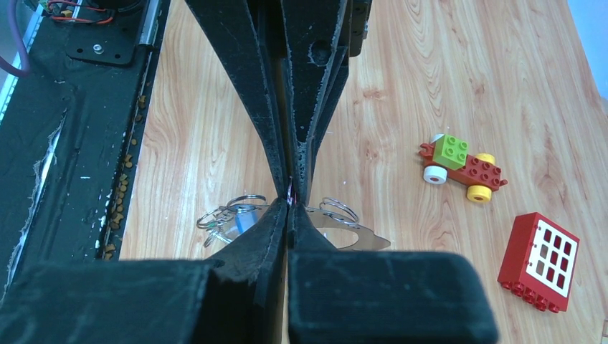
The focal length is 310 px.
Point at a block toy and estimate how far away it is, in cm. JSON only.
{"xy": [537, 269], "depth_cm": 35.3}
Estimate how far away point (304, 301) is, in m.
0.03
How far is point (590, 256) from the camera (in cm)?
41.3
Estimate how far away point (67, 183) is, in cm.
31.1
